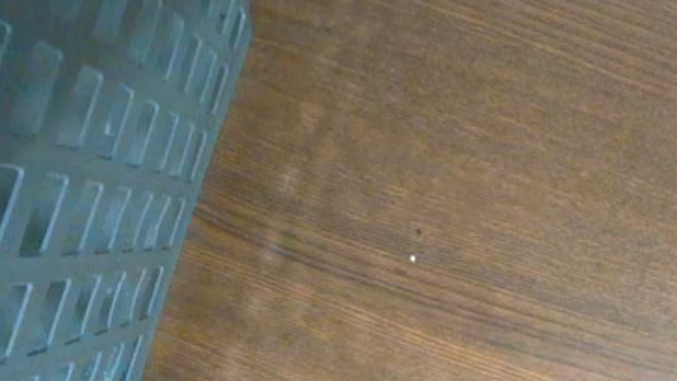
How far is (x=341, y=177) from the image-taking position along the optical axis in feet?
1.199

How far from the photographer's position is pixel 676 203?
1.060ft

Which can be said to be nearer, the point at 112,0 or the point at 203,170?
the point at 112,0

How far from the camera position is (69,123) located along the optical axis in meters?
0.220

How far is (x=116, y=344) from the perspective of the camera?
319 mm

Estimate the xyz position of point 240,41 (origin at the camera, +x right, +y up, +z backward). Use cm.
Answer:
(-5.6, 8.8, -37.2)

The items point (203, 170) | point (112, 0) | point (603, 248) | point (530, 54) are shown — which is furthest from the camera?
point (203, 170)

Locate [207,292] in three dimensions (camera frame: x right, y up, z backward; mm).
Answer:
(-76, -61, -373)

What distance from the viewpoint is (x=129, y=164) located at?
275 millimetres

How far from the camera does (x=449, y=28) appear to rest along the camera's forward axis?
1.193ft

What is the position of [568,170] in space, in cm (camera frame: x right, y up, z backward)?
(13.4, 1.2, -33.8)

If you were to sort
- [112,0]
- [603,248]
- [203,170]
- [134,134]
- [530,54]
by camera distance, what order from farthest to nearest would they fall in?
[203,170] → [530,54] → [603,248] → [134,134] → [112,0]

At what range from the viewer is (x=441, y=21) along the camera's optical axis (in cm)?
36.5

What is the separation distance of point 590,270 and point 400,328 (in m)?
0.114

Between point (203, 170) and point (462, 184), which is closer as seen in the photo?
point (462, 184)

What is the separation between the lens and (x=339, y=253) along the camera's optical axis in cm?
36.0

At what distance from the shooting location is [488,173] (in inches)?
13.69

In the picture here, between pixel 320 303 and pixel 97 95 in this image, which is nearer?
pixel 97 95

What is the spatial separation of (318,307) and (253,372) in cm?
5.4

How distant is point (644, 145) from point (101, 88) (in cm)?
28.0

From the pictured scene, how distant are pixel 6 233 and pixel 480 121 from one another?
0.804ft

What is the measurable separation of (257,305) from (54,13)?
21.3 cm

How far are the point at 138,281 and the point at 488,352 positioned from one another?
19.2 centimetres
